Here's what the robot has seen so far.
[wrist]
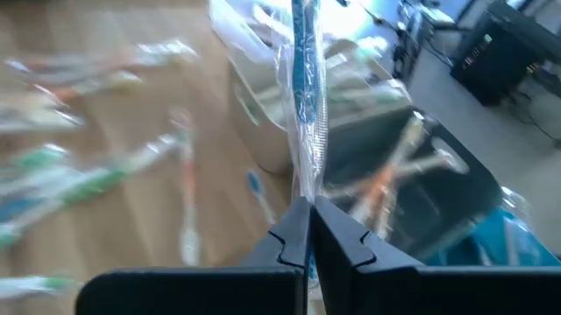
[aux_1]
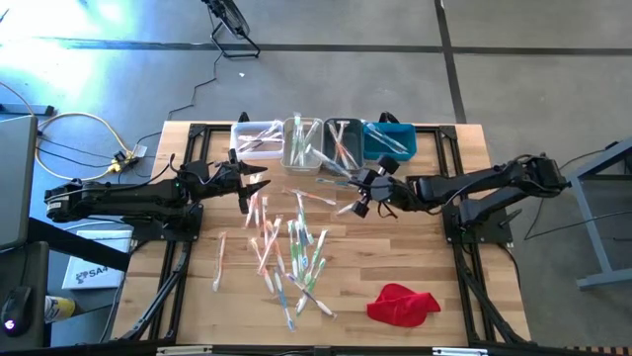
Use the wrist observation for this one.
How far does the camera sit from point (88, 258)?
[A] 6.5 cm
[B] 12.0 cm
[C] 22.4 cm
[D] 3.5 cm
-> C
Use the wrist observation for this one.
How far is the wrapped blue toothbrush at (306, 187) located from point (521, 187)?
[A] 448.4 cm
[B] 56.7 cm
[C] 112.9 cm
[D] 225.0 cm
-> D
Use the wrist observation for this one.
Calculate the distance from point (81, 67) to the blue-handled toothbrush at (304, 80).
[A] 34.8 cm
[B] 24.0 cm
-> A
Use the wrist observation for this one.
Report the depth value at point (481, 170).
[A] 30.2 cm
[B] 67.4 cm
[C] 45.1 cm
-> A
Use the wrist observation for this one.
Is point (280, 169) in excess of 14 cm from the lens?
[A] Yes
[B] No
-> A
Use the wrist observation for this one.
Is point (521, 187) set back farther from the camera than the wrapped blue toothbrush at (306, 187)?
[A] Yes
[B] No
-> A
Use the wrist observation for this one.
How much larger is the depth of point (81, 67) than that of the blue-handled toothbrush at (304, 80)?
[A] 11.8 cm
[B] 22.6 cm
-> B
